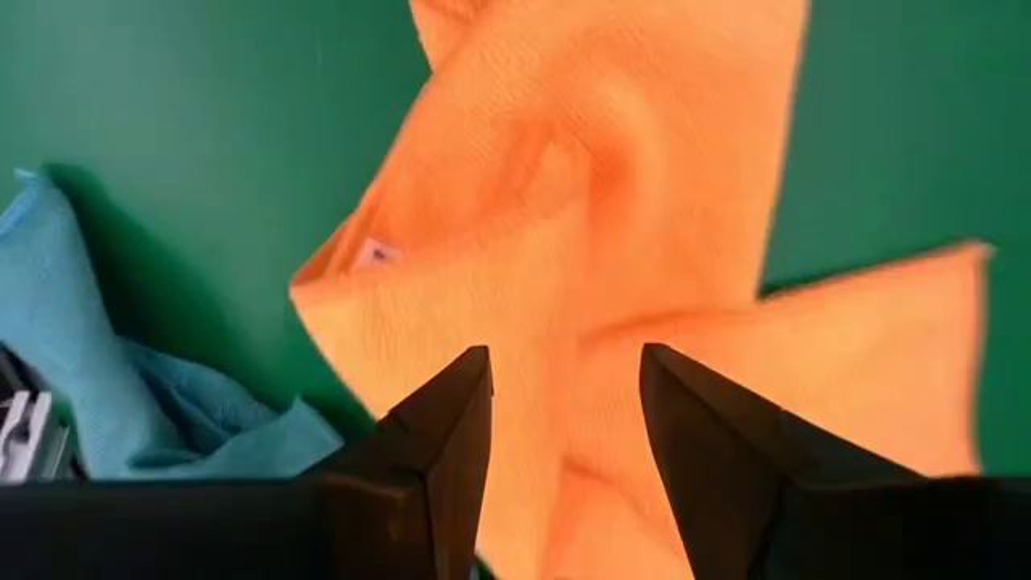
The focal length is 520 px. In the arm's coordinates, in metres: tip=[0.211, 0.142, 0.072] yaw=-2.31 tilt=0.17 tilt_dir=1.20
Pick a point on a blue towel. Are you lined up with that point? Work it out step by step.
Blue towel: at (173, 424)
Where the gripper would land: (579, 263)
Gap right in the picture ≈ -0.148 m
Gap up in the picture ≈ -0.066 m
Picture right, in the arm's axes = (cos(yaw), sin(yaw)) = (cos(-2.31), sin(-2.31)) = (-0.674, -0.739)
Picture up, in the arm's axes = (-sin(yaw), cos(yaw)) = (0.739, -0.674)
Move = gap right * picture right + gap up * picture up = -0.148 * (-0.674, -0.739) + (-0.066) * (0.739, -0.674) = (0.051, 0.154) m
Goal = tip + move = (0.211, 0.142) + (0.051, 0.154) = (0.262, 0.296) m
Length of the move = sqrt(0.051^2 + 0.154^2) = 0.162 m
Lined up (within 0.02 m)? 0.162 >= 0.02, so no
